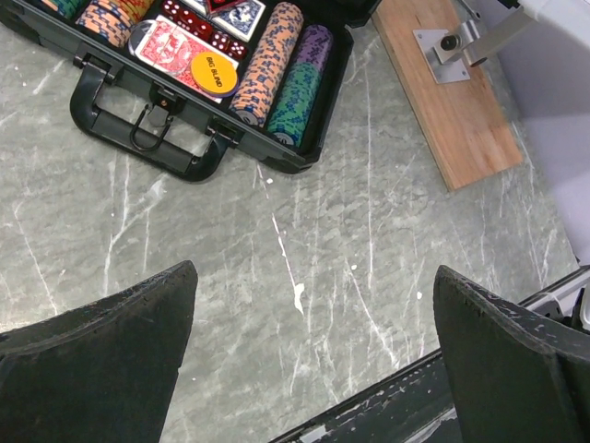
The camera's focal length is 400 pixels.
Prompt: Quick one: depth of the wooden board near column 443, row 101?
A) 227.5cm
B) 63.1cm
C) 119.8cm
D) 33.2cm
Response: B

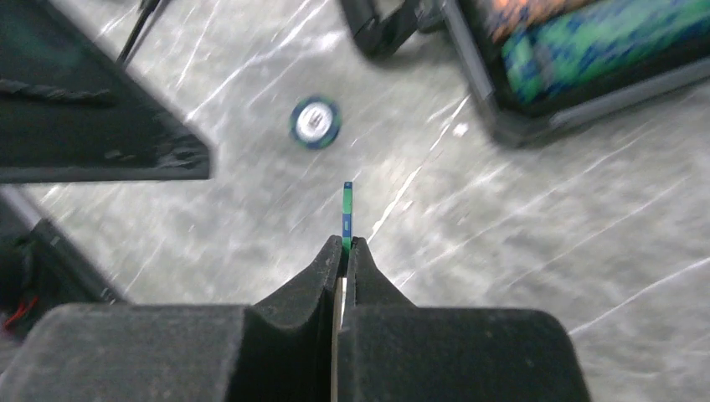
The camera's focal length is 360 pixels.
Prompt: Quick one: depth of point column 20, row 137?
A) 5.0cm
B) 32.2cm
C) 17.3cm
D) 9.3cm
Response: D

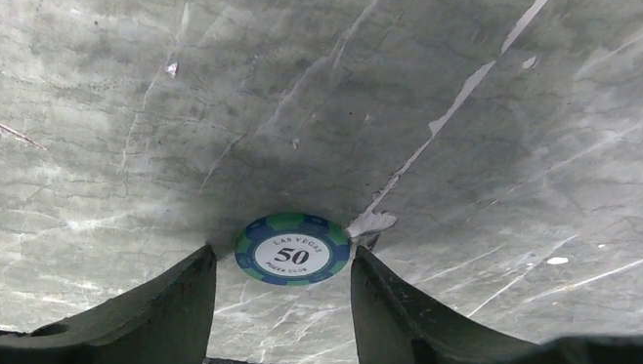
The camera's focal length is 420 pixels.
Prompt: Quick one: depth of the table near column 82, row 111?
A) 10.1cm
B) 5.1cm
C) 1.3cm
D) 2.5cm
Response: A

